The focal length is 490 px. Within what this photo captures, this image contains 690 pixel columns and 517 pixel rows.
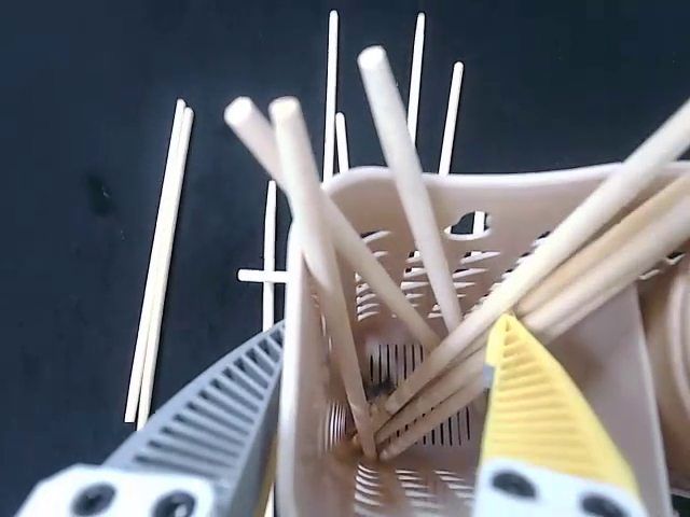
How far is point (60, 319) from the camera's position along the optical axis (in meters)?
0.25

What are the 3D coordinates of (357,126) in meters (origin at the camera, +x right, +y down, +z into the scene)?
(0.013, -0.068, 0.263)

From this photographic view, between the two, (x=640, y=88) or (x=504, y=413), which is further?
(x=640, y=88)

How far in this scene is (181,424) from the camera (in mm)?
92

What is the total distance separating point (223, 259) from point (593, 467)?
0.20 m

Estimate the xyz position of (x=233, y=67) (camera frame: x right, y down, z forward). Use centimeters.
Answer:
(-5.7, -10.5, 27.9)

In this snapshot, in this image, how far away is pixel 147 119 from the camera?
275 millimetres

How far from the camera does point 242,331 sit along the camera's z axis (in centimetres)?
24.0

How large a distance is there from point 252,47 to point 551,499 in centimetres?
27.1

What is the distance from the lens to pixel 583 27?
0.27 metres

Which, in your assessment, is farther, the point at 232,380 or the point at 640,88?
the point at 640,88

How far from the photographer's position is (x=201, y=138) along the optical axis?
0.886 feet

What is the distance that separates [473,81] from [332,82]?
7.6 centimetres

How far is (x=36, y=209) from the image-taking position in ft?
0.88

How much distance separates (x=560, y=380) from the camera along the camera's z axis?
0.334 feet
